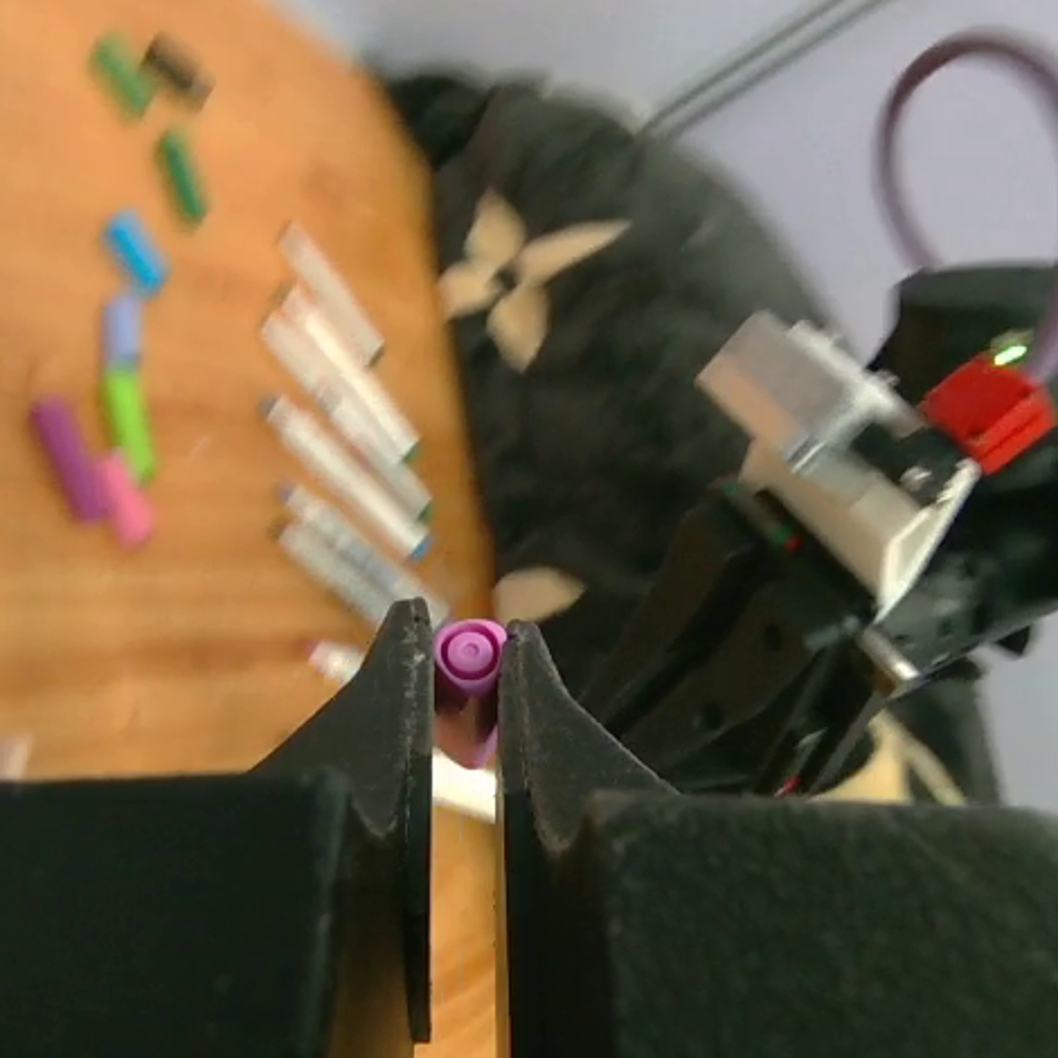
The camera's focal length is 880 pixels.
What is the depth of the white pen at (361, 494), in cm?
42.6
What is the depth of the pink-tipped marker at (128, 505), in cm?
29.6
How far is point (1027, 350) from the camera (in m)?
0.200
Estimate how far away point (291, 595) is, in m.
0.360
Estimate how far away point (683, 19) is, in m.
0.754
